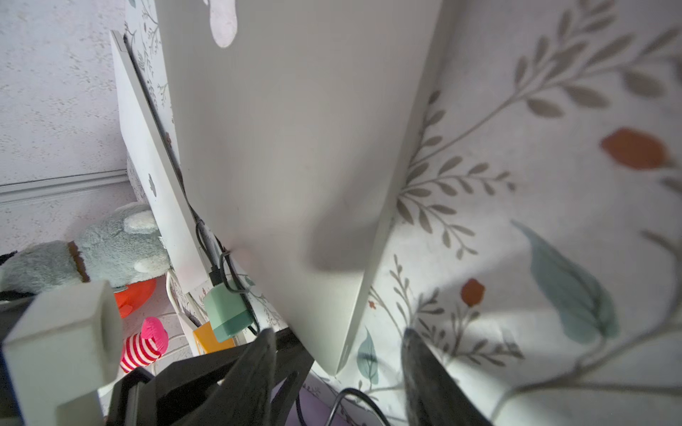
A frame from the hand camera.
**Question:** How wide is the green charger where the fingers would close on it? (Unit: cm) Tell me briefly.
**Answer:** 3.9 cm or so.

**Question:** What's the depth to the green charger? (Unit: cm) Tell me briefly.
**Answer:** Somewhere near 22.4 cm.

